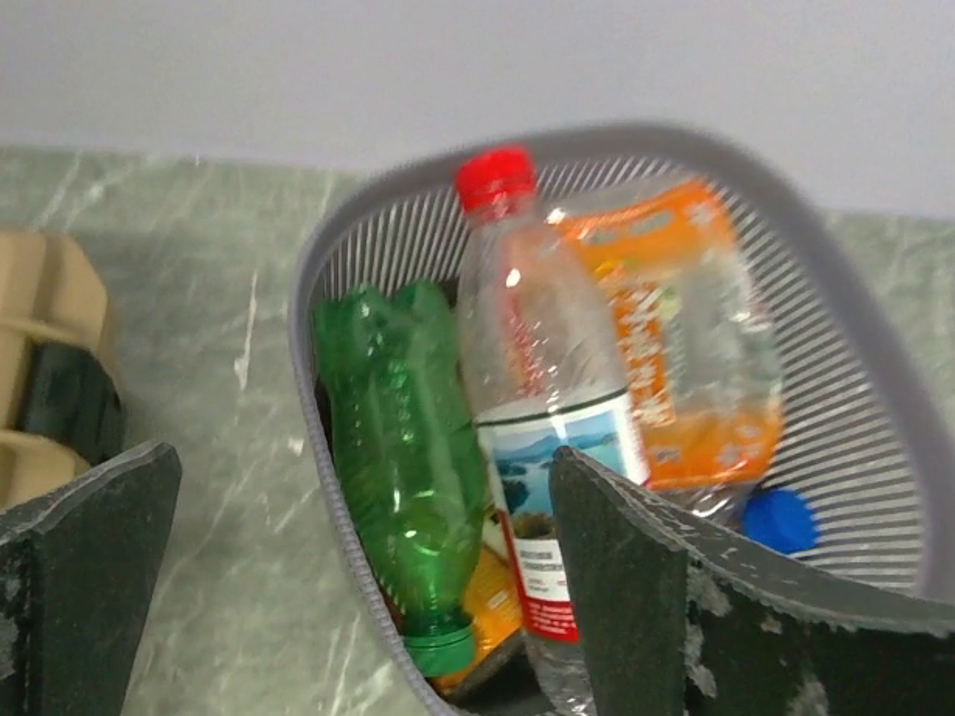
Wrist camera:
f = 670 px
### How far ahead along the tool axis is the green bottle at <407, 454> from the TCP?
65mm.

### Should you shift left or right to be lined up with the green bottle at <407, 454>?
Right.

